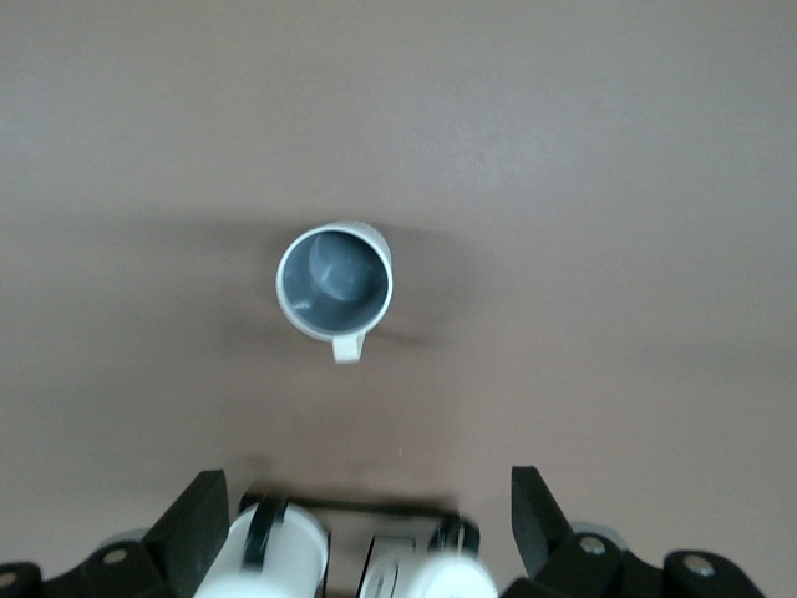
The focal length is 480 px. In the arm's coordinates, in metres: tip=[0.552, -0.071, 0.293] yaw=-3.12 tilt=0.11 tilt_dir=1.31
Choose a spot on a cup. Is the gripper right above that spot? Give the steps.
Cup: pixel (336, 268)
Going straight down, the gripper lands at: (396, 297)
Gap right in the image ≈ -0.052 m
Gap up in the image ≈ 0.027 m
Image right, in the arm's axes = (cos(yaw), sin(yaw)) = (cos(-3.12), sin(-3.12)) = (-1.000, -0.022)
Image up, in the arm's axes = (-sin(yaw), cos(yaw)) = (0.022, -1.000)
Move = gap right × image right + gap up × image up = -0.052 × (-1.000, -0.022) + 0.027 × (0.022, -1.000) = (0.053, -0.026) m
New position = tip + move = (0.552, -0.071) + (0.053, -0.026) = (0.605, -0.097) m
Length of the move = √(0.053² + (-0.026)²) = 0.059 m
Lined up (within 0.02 m)? 0.059 ≥ 0.02, so no
